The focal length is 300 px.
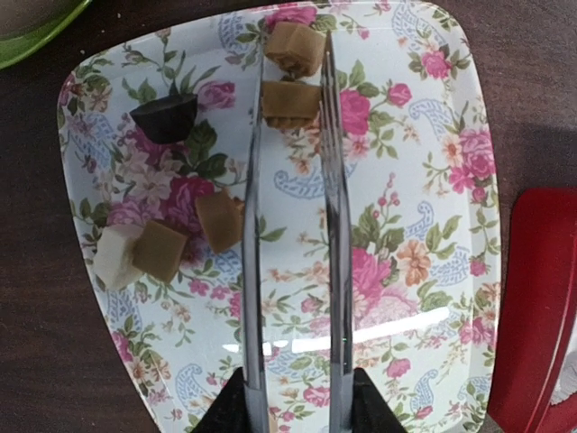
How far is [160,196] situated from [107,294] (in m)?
0.058

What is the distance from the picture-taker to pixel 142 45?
11.2cm

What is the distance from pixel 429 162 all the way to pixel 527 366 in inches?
5.74

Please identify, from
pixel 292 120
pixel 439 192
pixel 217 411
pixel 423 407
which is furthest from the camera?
pixel 423 407

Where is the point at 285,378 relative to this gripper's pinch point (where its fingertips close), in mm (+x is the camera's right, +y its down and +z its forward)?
(-7, 32, 63)

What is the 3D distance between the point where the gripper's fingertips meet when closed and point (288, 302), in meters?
0.058

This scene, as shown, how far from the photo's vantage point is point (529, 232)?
14.5 centimetres

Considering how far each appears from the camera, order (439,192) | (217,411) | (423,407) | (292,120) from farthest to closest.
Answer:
1. (423,407)
2. (439,192)
3. (292,120)
4. (217,411)

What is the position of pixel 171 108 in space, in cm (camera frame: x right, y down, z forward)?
(-4.9, -4.6, 10.6)

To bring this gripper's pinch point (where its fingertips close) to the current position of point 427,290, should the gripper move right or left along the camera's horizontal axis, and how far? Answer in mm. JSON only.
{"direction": "right", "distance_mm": 72}

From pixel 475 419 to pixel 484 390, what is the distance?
0.033 metres

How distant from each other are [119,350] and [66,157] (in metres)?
0.101

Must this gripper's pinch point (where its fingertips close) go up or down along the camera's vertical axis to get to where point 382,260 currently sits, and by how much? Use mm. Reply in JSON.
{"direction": "up", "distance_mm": 36}

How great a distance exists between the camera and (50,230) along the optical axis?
13.4 cm

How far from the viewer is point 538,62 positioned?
14.6 cm

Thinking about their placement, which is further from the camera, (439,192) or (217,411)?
(439,192)

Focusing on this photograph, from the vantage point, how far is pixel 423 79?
13.9 cm

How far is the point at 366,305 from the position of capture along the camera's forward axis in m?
0.153

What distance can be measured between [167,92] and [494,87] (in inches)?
7.32

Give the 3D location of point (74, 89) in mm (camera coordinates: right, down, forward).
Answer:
(-110, -68, 113)

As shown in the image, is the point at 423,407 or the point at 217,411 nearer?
the point at 217,411

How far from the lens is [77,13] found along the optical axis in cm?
10.2

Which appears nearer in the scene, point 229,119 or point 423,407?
point 229,119

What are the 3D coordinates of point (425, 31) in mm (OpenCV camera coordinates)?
(71, -107, 133)

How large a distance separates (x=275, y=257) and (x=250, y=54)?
9.9cm

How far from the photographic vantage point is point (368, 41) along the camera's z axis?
0.437 feet

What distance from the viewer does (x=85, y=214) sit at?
12.4 cm
